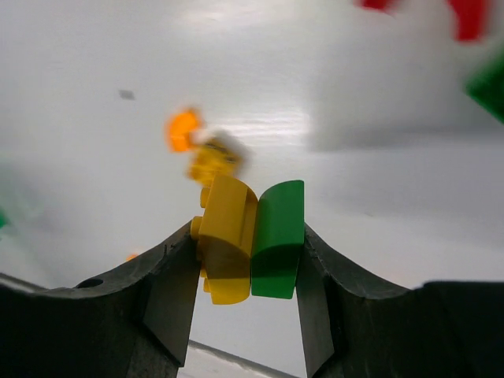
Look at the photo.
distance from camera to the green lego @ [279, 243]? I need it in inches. Its depth is about 4.5in.
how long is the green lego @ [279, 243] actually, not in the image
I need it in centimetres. close to 5.2cm
